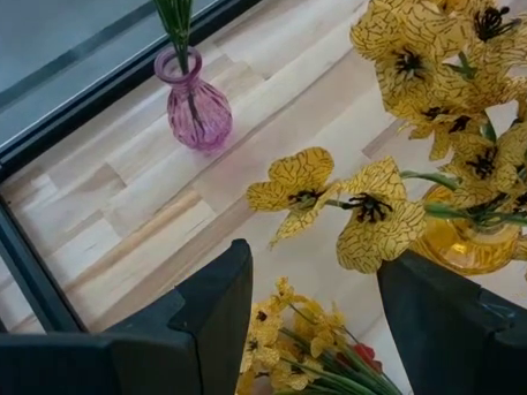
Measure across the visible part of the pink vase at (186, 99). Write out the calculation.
Physical span ≈ 4.7 cm
Edges: (168, 105), (219, 91)
Apparent span = √((219 - 168)² + (105 - 91)²) = 53 px
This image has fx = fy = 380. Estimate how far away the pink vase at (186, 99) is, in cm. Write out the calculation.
Distance = focal length · physical span / apparent span = 380 · 4.7 / 53 = 33.7 cm
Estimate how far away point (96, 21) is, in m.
1.63
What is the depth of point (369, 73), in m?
0.41
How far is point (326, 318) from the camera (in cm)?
29.1
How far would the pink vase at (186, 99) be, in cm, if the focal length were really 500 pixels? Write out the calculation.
Distance = focal length · physical span / apparent span = 500 · 4.7 / 53 = 44.3 cm
